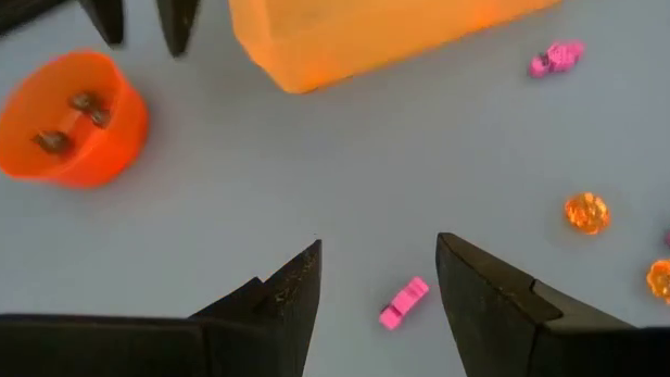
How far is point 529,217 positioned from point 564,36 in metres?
0.142

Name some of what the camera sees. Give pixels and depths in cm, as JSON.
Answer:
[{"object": "pink trinket", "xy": [404, 302], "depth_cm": 19.9}]

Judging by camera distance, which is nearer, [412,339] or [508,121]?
[412,339]

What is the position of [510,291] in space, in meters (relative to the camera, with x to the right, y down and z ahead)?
(0.035, 0.020, 0.068)

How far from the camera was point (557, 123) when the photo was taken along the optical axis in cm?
23.0

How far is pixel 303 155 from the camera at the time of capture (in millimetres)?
266

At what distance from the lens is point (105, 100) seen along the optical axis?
329mm

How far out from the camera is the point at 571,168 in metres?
0.218

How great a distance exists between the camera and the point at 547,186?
0.714 feet

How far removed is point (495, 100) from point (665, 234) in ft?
0.411

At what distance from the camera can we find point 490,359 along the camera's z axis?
73mm

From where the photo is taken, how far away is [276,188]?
0.261 metres

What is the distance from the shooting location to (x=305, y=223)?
0.807ft

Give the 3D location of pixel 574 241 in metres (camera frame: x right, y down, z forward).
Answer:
(0.141, 0.031, 0.203)

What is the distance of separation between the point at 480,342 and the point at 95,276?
11.54 inches

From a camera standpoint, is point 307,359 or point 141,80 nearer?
point 307,359

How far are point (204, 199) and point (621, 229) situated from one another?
27.7 centimetres

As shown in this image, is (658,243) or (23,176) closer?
(658,243)
